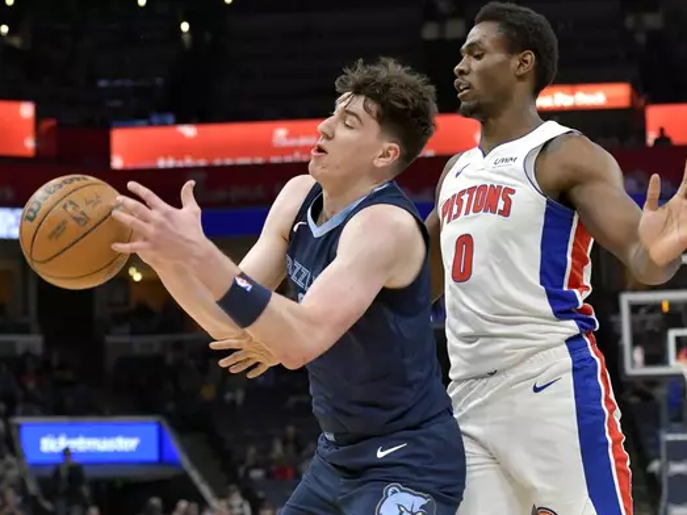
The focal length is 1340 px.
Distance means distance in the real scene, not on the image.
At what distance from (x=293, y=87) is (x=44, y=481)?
23.8ft

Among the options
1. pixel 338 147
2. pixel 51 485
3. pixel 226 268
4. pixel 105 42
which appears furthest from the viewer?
pixel 105 42

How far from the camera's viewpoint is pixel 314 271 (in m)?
3.76

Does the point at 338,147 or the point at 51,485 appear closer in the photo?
the point at 338,147

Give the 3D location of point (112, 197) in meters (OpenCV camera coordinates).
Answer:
(-0.60, -0.15, 3.47)

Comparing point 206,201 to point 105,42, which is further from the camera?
point 105,42

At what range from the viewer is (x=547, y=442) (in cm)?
403

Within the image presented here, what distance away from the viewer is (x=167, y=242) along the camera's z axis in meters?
3.05

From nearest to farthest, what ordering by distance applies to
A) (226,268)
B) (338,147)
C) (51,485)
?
(226,268)
(338,147)
(51,485)

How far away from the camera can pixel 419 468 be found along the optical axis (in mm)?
3672

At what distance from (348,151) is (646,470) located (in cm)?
1381

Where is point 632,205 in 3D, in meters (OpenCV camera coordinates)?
(0.86, -0.16, 3.99)

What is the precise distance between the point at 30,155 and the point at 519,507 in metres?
15.5

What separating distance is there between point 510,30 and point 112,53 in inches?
709

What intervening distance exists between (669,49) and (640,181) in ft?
16.2

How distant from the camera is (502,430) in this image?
408cm

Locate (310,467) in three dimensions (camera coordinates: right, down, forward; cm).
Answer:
(-10, 61, 392)

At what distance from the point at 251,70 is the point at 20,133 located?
4243 mm

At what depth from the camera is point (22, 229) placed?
360cm

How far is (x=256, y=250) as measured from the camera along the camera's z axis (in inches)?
160

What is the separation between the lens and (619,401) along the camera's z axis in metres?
17.9

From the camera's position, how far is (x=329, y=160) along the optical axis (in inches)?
149
